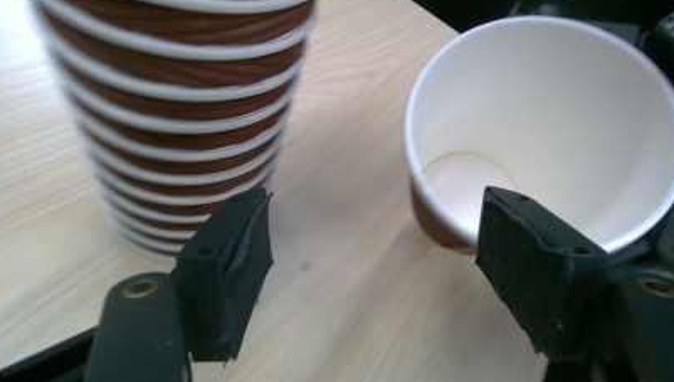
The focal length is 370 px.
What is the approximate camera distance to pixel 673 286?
6.2 cm

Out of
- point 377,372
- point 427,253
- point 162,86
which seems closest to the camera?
point 162,86

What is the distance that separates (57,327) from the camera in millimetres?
161

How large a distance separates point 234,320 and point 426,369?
6.24 inches

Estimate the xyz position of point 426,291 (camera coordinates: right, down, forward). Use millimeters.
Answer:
(56, 64, 229)

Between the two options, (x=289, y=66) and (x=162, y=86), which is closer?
(x=162, y=86)

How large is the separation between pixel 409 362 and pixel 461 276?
0.07 metres

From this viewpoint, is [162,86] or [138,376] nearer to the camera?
[138,376]

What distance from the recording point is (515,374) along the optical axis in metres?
0.21

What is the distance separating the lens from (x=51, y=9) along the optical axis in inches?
3.61

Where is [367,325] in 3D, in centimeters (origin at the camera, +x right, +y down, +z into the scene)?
(1.7, 7.6, 20.5)

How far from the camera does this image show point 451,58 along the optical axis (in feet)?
0.50

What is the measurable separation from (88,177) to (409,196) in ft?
0.68

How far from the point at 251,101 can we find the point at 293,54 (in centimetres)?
2.1

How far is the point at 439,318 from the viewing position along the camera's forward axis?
221 millimetres

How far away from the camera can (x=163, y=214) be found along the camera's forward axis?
15.7 centimetres

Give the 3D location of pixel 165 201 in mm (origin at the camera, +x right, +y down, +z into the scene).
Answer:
(-70, 4, 148)

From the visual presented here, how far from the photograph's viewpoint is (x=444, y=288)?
23.5cm

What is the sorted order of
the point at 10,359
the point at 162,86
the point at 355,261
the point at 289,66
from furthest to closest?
1. the point at 355,261
2. the point at 10,359
3. the point at 289,66
4. the point at 162,86

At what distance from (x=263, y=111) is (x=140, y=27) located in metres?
0.05

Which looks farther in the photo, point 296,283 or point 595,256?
point 296,283

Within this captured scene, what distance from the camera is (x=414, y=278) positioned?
0.23m

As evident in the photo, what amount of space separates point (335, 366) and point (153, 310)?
147mm
